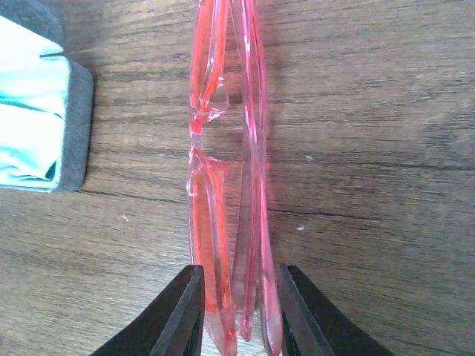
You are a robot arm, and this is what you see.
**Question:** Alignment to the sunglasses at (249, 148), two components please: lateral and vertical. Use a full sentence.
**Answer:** Aligning the claw with the sunglasses at (249, 148) in the tool frame takes 0.1 inches right and 1.2 inches up.

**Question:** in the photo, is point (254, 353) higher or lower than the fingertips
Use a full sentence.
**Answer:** Point (254, 353) is lower in the photo.

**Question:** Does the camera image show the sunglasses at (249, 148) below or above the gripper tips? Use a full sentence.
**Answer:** The sunglasses at (249, 148) appears above the gripper tips in the camera image.

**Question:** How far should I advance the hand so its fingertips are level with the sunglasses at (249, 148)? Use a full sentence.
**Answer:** The forward offset of the sunglasses at (249, 148) from the gripper's fingertips along the gripper's pointing direction is 1.7 inches.

